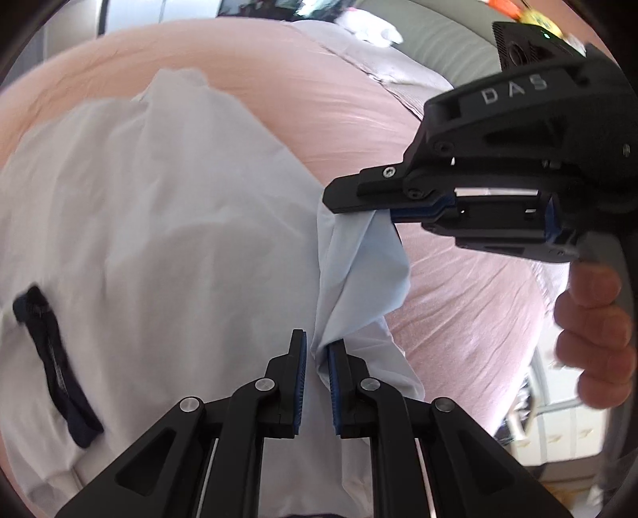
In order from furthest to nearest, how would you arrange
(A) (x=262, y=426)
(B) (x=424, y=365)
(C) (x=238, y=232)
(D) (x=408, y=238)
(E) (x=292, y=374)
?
(D) (x=408, y=238) > (B) (x=424, y=365) > (C) (x=238, y=232) > (E) (x=292, y=374) > (A) (x=262, y=426)

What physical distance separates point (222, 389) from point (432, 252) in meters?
0.239

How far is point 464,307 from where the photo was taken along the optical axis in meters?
0.236

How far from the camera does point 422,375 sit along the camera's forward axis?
0.602ft

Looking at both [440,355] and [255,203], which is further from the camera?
[440,355]

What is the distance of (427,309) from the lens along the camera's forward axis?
0.710ft

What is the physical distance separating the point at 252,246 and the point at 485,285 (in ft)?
0.942

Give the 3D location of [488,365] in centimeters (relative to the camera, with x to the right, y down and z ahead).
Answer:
(19.9, 10.7, 21.7)

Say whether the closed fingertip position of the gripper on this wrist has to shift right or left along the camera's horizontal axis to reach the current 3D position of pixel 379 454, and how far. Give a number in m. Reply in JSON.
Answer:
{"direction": "right", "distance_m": 0.017}

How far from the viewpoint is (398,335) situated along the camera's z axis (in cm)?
19.2

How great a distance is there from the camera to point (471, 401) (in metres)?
0.192

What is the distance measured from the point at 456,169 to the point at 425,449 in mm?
99

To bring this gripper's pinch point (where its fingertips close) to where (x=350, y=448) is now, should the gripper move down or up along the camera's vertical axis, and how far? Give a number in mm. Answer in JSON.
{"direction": "down", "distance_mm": 85}

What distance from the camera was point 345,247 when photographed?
5.03 inches

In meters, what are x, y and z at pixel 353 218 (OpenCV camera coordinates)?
(0.019, -0.028, 0.124)

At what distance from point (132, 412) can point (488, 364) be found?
32.6cm

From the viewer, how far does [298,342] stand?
0.371 feet

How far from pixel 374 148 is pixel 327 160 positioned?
0.084 m

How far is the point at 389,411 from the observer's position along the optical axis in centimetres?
6.6

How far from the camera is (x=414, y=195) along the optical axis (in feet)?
0.311

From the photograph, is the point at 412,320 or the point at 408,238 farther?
the point at 408,238

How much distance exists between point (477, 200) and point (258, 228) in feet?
0.443

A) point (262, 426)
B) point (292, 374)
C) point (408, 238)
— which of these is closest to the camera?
point (262, 426)

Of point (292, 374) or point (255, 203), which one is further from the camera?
point (255, 203)

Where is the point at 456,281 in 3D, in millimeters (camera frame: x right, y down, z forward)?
(159, 9, 247)

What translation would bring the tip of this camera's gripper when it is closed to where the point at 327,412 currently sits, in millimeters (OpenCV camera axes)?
(7, 52, 5)

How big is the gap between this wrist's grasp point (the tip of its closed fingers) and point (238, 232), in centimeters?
8.4
